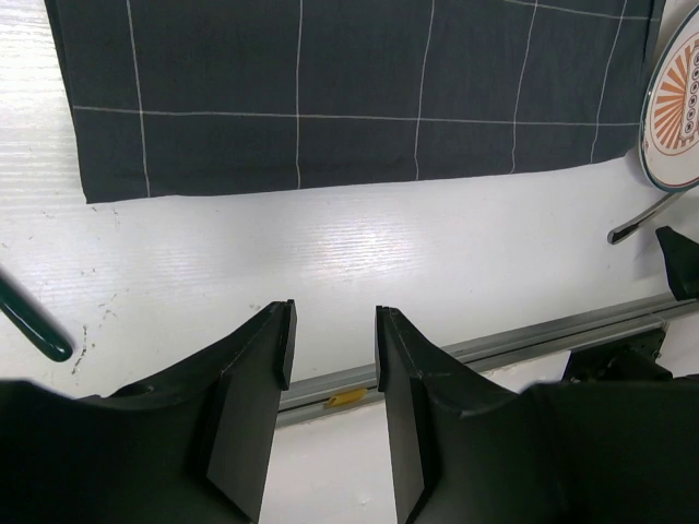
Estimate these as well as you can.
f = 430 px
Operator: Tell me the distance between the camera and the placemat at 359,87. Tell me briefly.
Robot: Estimated at 11.9 inches.
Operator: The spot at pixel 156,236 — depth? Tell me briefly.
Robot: Roughly 11.4 inches.
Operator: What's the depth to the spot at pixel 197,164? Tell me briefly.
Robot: About 10.9 inches.
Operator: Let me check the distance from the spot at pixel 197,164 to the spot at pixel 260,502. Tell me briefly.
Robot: Straight line: 8.7 inches.
